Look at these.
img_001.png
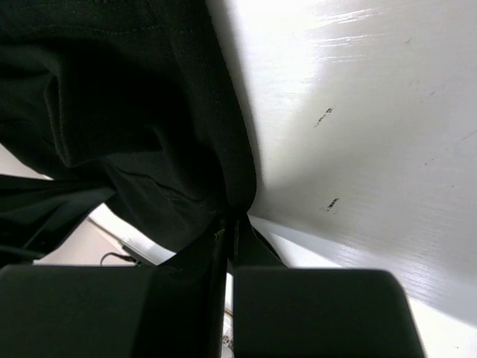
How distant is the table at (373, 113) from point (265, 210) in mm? It comes to 74mm.
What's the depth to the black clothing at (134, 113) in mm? 123mm from the camera.
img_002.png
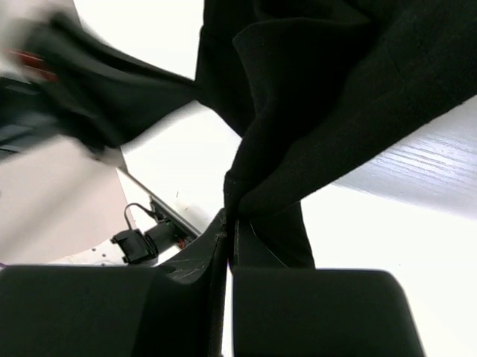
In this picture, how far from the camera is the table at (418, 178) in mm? That's 219mm.
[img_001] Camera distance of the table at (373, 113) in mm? 64mm.
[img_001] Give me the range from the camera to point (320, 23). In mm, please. It's about 57mm away.
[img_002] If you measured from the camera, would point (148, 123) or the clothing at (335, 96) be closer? The clothing at (335, 96) is nearer.
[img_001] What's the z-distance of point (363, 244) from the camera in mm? Close to 104mm.
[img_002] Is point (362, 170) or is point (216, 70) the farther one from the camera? Probably point (216, 70).
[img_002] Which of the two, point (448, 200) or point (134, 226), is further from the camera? Point (134, 226) is further.
